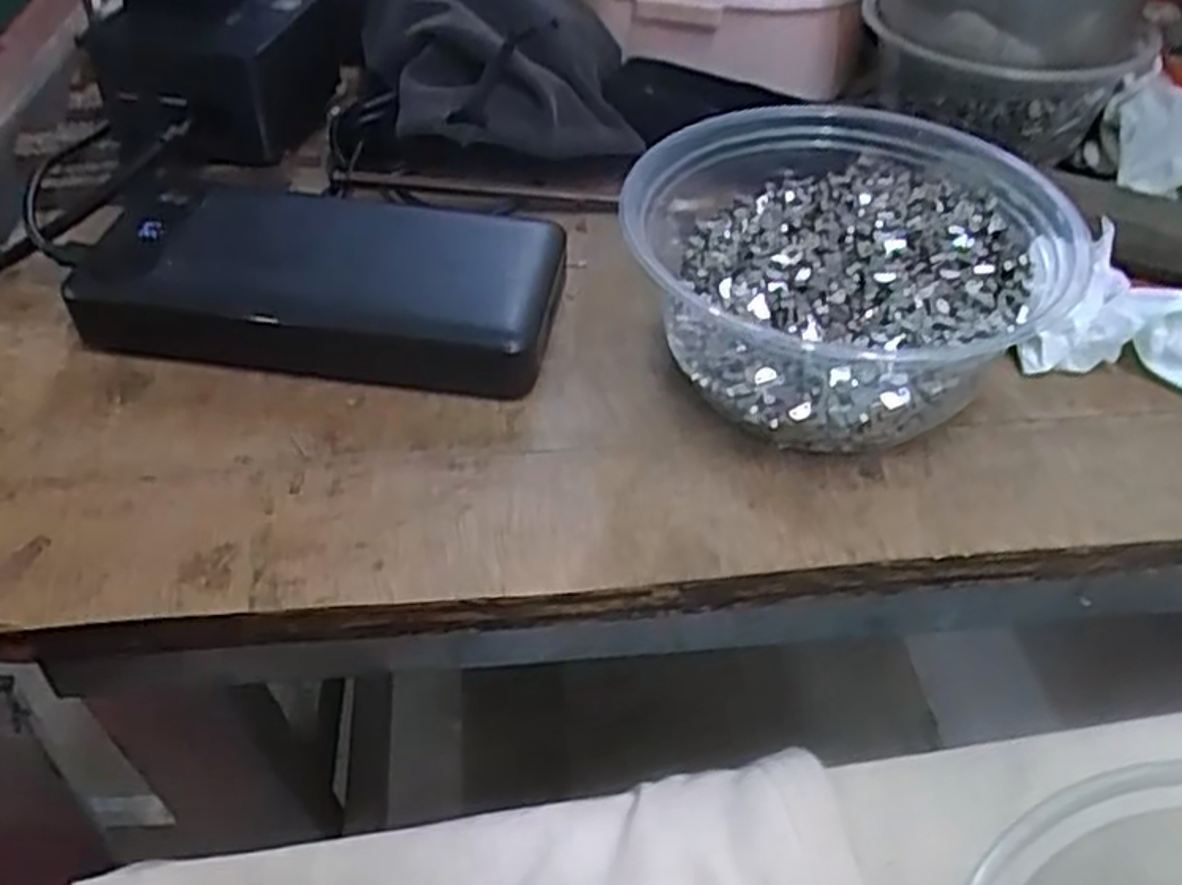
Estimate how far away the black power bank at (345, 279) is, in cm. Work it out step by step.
Opposite edges: (71, 270), (553, 326)
Actual size: about 16.5 cm
Size in pixels = sqrt((553 - 71)^2 + (326 - 270)^2) = 485 px
Focal length: about 1020 px
Distance = focal length * actual size / size in pixels = 1020 * 16.5 / 485 = 34.7 cm
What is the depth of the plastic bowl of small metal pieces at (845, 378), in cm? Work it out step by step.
Opposite edges: (625, 242), (1092, 242)
Actual size: about 15.2 cm
Size in pixels = 1092 - 625 = 467 px
Distance = focal length * actual size / size in pixels = 1020 * 15.2 / 467 = 33.2 cm
